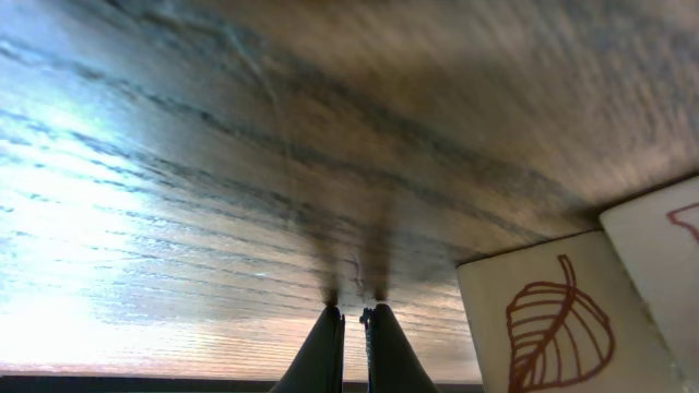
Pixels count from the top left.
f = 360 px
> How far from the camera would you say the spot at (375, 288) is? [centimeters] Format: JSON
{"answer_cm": 8.4}
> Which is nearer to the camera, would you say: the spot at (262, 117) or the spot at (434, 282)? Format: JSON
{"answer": "spot at (262, 117)"}
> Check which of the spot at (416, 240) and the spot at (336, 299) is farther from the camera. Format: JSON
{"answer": "spot at (336, 299)"}
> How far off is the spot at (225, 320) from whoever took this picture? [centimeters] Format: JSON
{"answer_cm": 9.7}
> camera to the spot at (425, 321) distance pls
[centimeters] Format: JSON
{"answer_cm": 11.5}
